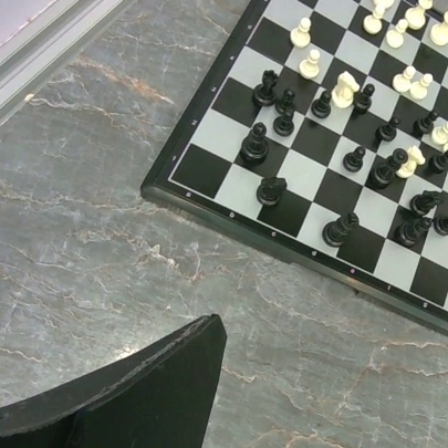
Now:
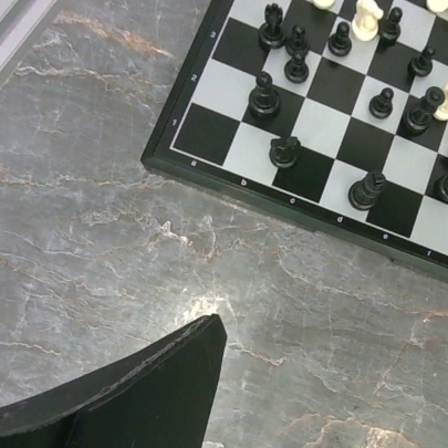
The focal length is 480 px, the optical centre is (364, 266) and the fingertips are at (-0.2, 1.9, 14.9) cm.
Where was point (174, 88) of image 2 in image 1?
[176, 129]
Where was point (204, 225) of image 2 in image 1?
[190, 250]
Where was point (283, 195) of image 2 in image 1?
[266, 228]
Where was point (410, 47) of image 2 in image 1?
[379, 116]
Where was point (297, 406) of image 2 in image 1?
[265, 421]
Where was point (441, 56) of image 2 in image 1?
[403, 127]
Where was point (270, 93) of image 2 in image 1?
[262, 141]
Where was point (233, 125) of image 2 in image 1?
[226, 165]
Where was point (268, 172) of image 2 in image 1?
[253, 207]
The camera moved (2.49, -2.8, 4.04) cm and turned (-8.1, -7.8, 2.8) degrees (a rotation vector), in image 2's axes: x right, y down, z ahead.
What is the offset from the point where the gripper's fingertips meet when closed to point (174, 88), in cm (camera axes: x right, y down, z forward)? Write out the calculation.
In image 1: (176, 129)
Lens distortion: small
With the camera's turn undone = (176, 129) rotated by (8.1, 7.8, -2.8) degrees = (233, 68)
Disparity in x = 233 − 174 = 59 px
Pixels from centre = 233 − 364 = -131 px
Depth = (focal length × move right − pixels from centre × move ahead) / disparity = (480 × 2.49 − (-131) × 4.04) / 59 = (1195.2 − (-529.24)) / 59 = 1724.44 / 59 = 29.2 cm
Right of the camera ≈ -11.7 cm
Down from the camera ≈ -11.0 cm
From the fingertips = (right, down, depth) − fingertips = (-11.7, -11.0, 29.2) − (-0.2, 1.9, 14.9) = (-11.5, -12.9, 14.3) cm
Is that point where the fingertips would close? no
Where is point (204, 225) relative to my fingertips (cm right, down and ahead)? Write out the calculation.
In image 1: (190, 250)
Lens distortion: small
With the camera's turn undone = (190, 250) rotated by (8.1, 7.8, -2.8) degrees = (257, 190)
Disparity in x = 257 − 204 = 53 px
Pixels from centre = 257 − 364 = -107 px
Depth = (focal length × move right − pixels from centre × move ahead) / disparity = (480 × 2.49 − (-107) × 4.04) / 53 = (1195.2 − (-432.28)) / 53 = 1627.48 / 53 = 30.7 cm
Right of the camera = (x − centre x) × depth / focal length = (204 − 364) × 30.7 / 480 = -10.2 cm
Down from the camera = (y − centre y) × depth / focal length = (225 − 266) × 30.7 / 480 = -2.6 cm
From the fingertips = (right, down, depth) − fingertips = (-10.2, -2.6, 30.7) − (-0.2, 1.9, 14.9) = (-10.0, -4.5, 15.8) cm
Is that point where the fingertips would close? no
